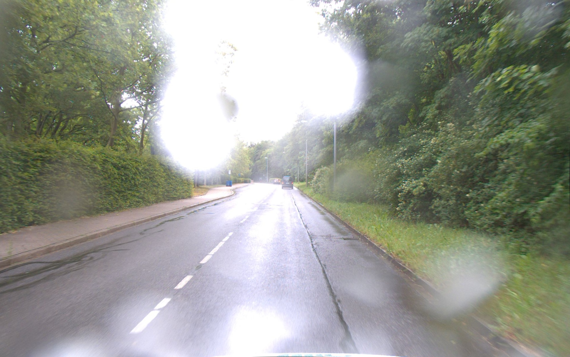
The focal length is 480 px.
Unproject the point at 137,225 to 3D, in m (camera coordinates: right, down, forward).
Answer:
(-5.08, 1.57, 15.95)

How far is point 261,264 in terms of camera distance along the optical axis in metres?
8.57

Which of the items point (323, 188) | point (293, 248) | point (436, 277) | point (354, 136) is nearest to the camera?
point (436, 277)

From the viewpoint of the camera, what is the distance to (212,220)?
57.5 feet

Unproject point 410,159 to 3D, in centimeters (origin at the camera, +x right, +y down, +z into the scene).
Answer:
(300, -38, 1193)

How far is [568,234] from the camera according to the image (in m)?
7.24

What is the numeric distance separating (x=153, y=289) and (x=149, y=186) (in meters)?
18.8

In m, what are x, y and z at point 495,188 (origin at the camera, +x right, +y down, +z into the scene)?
(4.03, 0.24, 9.37)

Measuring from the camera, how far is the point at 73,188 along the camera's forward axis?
15941 mm

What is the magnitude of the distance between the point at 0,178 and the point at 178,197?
1933 centimetres

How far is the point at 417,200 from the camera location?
38.7 feet

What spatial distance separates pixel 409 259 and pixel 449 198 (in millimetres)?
3040

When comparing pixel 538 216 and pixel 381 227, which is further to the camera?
pixel 381 227

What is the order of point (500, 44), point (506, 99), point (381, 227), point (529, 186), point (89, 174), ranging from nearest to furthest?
point (529, 186), point (500, 44), point (506, 99), point (381, 227), point (89, 174)

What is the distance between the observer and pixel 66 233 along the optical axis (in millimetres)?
12626

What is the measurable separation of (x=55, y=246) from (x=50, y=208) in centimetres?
458

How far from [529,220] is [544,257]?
136 cm

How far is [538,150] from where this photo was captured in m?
7.07

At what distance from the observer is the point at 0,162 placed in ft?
39.5

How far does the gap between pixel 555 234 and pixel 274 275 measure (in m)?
4.34

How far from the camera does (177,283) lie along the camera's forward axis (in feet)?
22.6

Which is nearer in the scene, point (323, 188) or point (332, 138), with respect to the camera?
point (332, 138)

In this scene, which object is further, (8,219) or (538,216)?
(8,219)
